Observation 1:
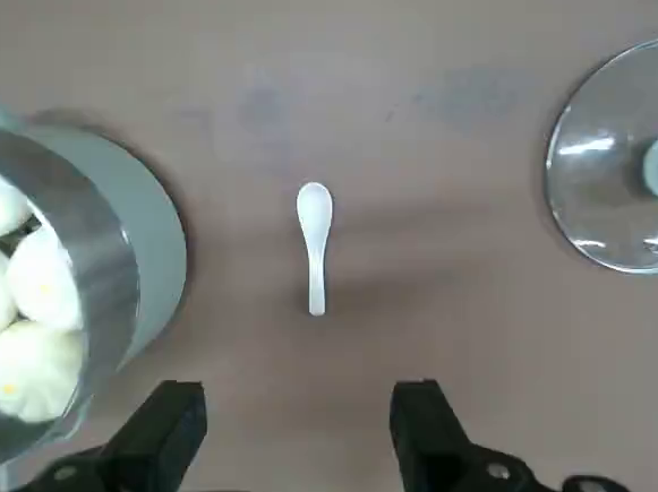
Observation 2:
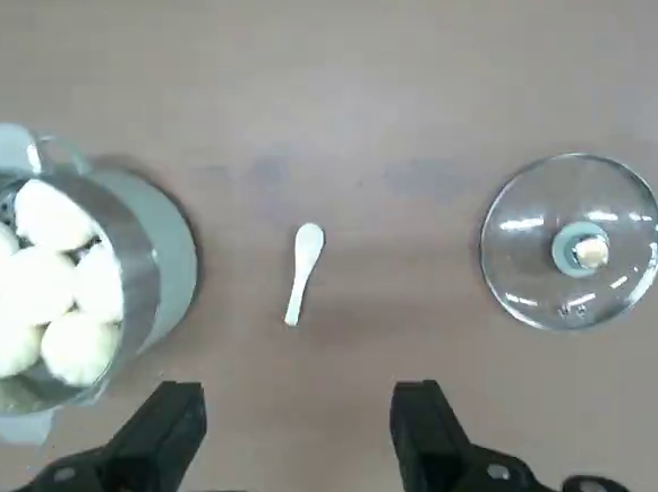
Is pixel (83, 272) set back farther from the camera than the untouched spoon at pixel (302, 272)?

Nope

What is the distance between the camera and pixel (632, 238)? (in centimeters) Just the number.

57

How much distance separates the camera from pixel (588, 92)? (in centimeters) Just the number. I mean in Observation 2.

55

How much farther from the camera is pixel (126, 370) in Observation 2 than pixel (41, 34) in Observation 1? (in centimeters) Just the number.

20

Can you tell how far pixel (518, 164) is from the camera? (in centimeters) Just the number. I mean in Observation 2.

57

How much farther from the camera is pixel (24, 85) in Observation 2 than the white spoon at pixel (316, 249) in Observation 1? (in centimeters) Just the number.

12

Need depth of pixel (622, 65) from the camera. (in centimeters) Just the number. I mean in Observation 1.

43

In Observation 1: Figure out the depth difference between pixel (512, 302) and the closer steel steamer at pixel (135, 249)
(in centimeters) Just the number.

15

